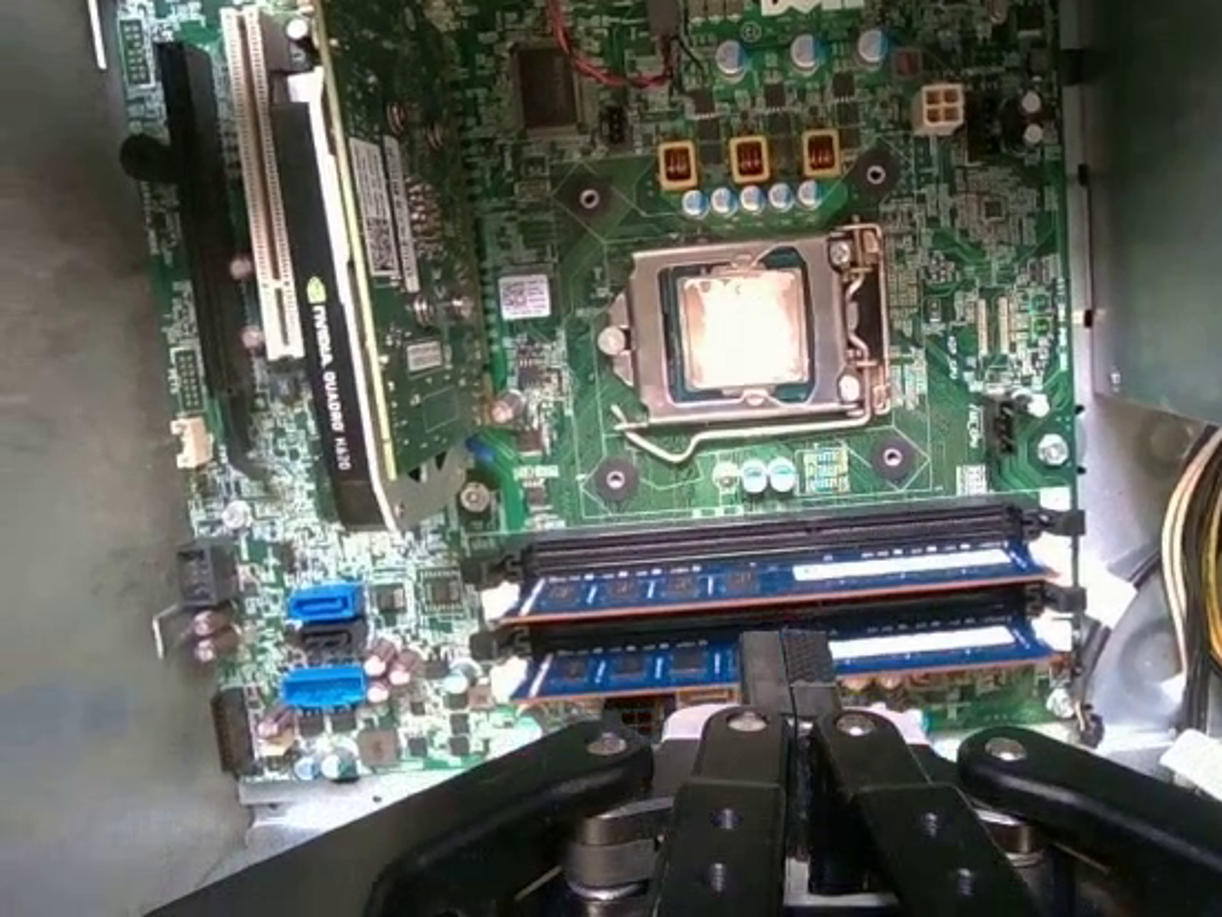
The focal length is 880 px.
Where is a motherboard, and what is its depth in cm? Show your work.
Position in the image: (607, 224)
Edge pixels: (162, 328), (1065, 262)
Size in the image = √((1065 − 162)² + (328 − 262)²) = 905 px
Actual size ≈ 24.3 cm
Depth = focal length × actual size / size in the image = 880 × 24.3 / 905 = 23.6 cm
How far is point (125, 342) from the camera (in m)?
0.226
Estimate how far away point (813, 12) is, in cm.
22.4
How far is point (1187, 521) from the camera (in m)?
0.233
